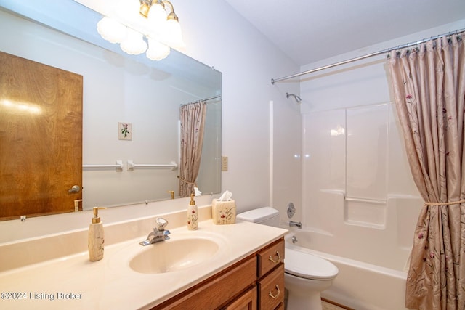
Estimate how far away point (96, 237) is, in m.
0.768
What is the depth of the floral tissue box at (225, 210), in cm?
125.3
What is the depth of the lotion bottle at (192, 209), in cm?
113.9
